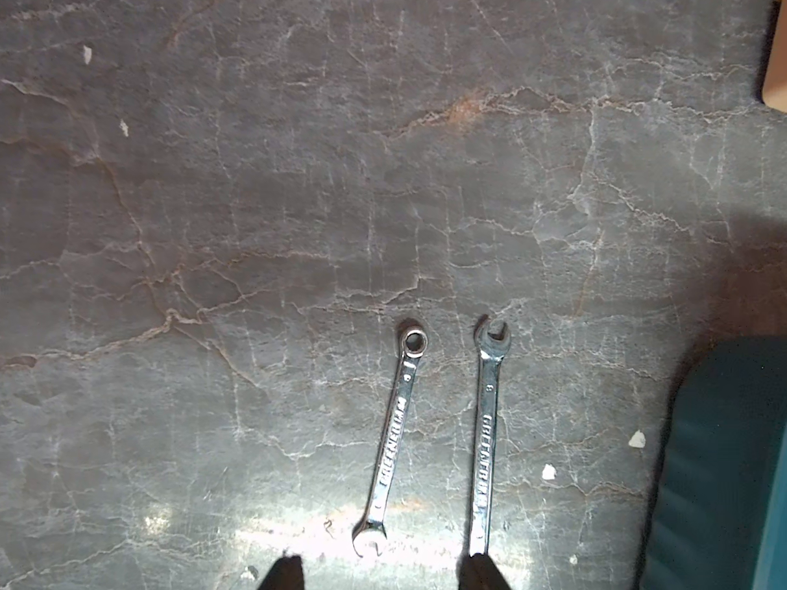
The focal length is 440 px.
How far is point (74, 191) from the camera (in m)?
0.18
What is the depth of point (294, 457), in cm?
19.4
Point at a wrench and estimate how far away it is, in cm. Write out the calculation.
Location: (370, 529)
Endpoints: (366, 553), (413, 324)
Size in the image = √((413 - 366)² + (553 - 324)²) = 234 px
True size ≈ 10.0 cm
Distance from the camera = focal length × true size / size in the image = 440 × 10.0 / 234 = 18.8 cm
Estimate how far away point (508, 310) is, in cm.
20.5
